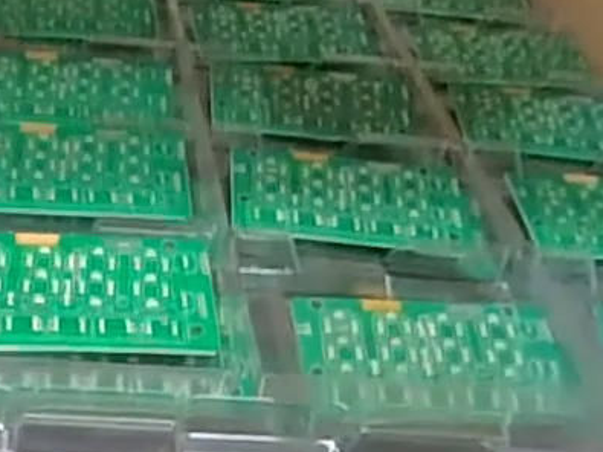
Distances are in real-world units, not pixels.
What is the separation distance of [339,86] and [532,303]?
14.0cm

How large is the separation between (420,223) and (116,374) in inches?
5.70

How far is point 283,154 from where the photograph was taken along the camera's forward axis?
40.9 cm

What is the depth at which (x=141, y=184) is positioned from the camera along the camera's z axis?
0.372m

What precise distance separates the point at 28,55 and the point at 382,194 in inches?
6.71

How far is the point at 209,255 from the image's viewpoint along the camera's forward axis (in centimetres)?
34.7

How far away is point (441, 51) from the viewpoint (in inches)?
20.65

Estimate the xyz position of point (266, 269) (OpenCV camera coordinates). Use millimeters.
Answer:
(-14, 16, 363)

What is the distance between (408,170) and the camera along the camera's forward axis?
0.417 metres

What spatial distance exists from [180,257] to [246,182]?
64mm

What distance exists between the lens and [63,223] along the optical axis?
1.125 ft

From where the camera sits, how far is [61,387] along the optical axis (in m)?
0.309

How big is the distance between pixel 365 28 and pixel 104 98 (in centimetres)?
17.0

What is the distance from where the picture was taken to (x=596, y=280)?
1.331 feet

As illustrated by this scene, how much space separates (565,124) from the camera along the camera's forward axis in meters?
0.489

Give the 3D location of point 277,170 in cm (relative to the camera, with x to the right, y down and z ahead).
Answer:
(-1.1, -2.3, 40.2)

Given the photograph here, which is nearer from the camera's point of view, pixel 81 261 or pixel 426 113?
pixel 81 261

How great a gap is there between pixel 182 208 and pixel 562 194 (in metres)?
0.169

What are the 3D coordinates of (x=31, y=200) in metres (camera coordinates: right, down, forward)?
(-0.103, -0.009, 0.353)
